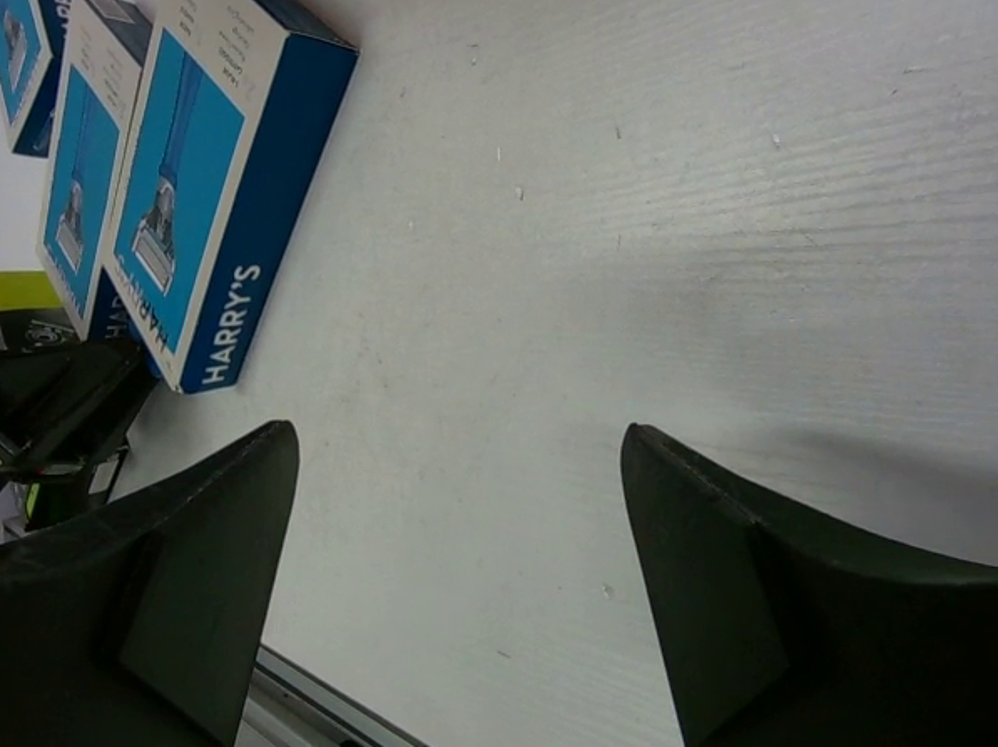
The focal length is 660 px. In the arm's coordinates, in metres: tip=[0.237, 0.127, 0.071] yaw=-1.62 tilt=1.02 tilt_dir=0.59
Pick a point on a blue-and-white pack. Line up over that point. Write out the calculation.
Blue-and-white pack: at (246, 74)
Going straight down, the gripper lands at: (611, 386)
Offset right in the image ~ -0.149 m
Offset up in the image ~ 0.113 m
Image right, in the arm's axes = (cos(yaw), sin(yaw)) = (cos(-1.62), sin(-1.62)) = (-0.049, -0.999)
Image up, in the arm's axes = (-sin(yaw), cos(yaw)) = (0.999, -0.049)
Move = offset right * image right + offset up * image up = -0.149 * (-0.049, -0.999) + 0.113 * (0.999, -0.049) = (0.120, 0.143) m
Target = tip + move = (0.237, 0.127) + (0.120, 0.143) = (0.357, 0.270) m
Distance to move = sqrt(0.120**2 + 0.143**2) = 0.187 m
Lined up before moving (within 0.02 m)? 0.187 >= 0.02, so no
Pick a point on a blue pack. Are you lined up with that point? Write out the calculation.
Blue pack: at (107, 40)
Going straight down, the gripper lands at: (611, 386)
Offset right in the image ~ -0.296 m
Offset up in the image ~ 0.159 m
Image right, in the arm's axes = (cos(yaw), sin(yaw)) = (cos(-1.62), sin(-1.62)) = (-0.049, -0.999)
Image up, in the arm's axes = (-sin(yaw), cos(yaw)) = (0.999, -0.049)
Move = offset right * image right + offset up * image up = -0.296 * (-0.049, -0.999) + 0.159 * (0.999, -0.049) = (0.173, 0.288) m
Target = tip + move = (0.237, 0.127) + (0.173, 0.288) = (0.410, 0.415) m
Distance to move = sqrt(0.173**2 + 0.288**2) = 0.336 m
Lined up (within 0.02 m)? 0.336 >= 0.02, so no
